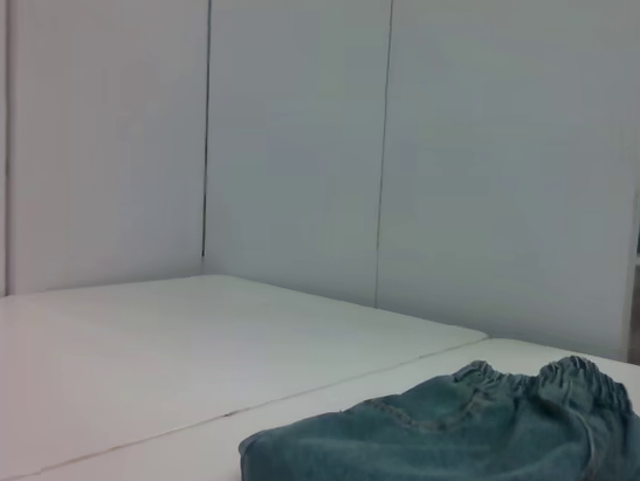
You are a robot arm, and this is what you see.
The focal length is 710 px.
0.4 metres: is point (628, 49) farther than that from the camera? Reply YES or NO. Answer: YES
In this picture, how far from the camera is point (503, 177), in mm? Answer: 1005
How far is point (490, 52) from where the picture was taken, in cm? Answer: 100.7
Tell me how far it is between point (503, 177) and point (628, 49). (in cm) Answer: 22.6
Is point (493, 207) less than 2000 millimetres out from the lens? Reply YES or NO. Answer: YES
